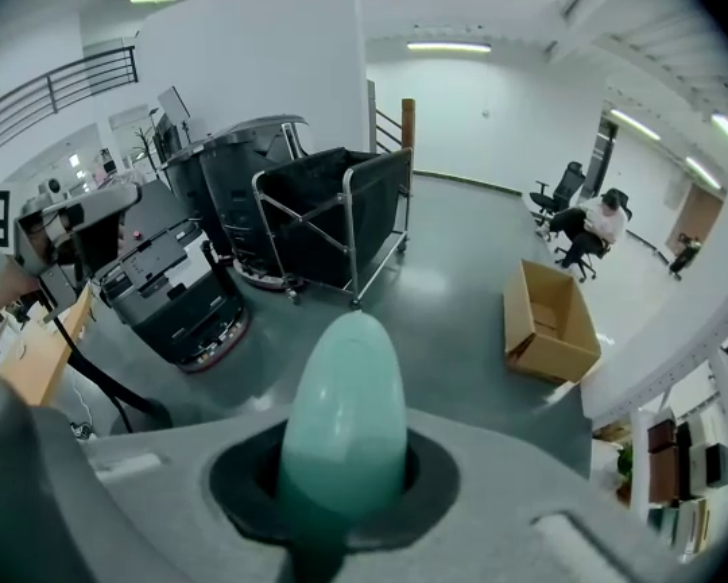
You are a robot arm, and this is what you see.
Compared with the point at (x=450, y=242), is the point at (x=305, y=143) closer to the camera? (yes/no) yes
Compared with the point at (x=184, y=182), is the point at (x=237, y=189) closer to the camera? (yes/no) yes
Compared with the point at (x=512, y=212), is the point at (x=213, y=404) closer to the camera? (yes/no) yes
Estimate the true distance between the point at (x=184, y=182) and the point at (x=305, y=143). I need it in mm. about 1030 mm
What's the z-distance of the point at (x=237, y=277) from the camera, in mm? about 1474 mm
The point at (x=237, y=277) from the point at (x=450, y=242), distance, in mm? about 1891 mm
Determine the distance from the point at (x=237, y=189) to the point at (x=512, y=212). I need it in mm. about 3220 mm
